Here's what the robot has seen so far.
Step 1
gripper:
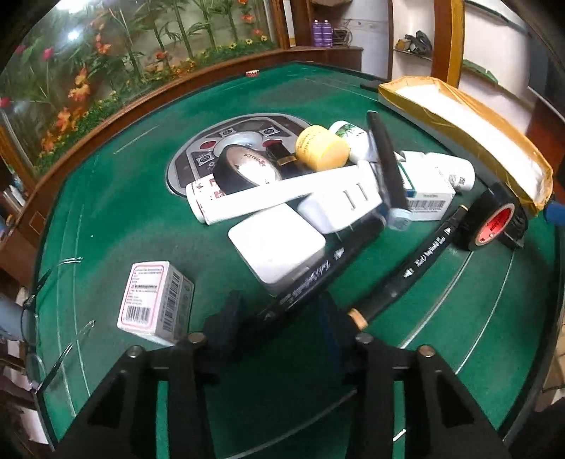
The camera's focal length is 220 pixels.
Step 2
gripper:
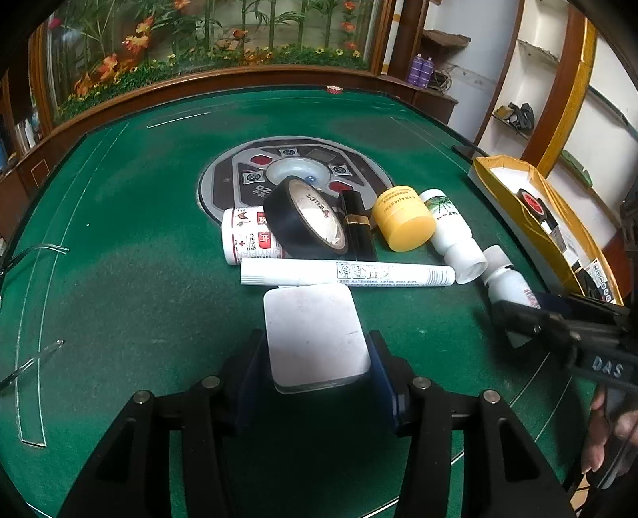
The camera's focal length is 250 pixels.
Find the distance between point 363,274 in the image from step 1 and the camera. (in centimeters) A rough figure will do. 14
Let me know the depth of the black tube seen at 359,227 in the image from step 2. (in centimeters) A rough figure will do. 16
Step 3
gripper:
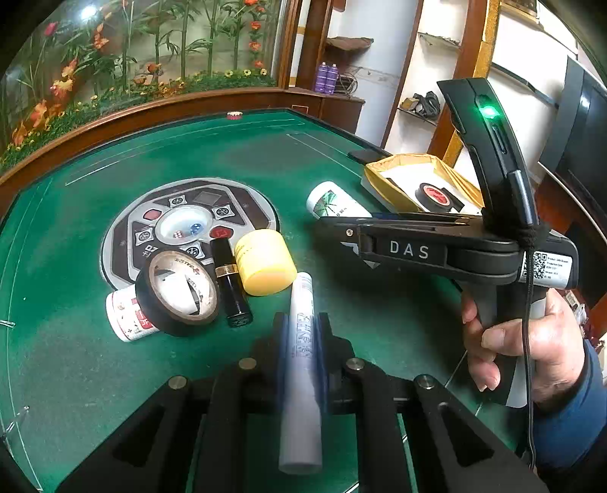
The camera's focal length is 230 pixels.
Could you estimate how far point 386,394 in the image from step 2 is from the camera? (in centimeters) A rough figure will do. 8
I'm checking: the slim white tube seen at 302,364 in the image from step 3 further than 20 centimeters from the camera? Nope
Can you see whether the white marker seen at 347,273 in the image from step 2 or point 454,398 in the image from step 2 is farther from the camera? white marker seen at 347,273 in the image from step 2
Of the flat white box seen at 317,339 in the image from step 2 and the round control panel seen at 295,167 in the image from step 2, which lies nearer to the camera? flat white box
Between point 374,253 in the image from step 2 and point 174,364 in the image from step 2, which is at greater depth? point 374,253 in the image from step 2
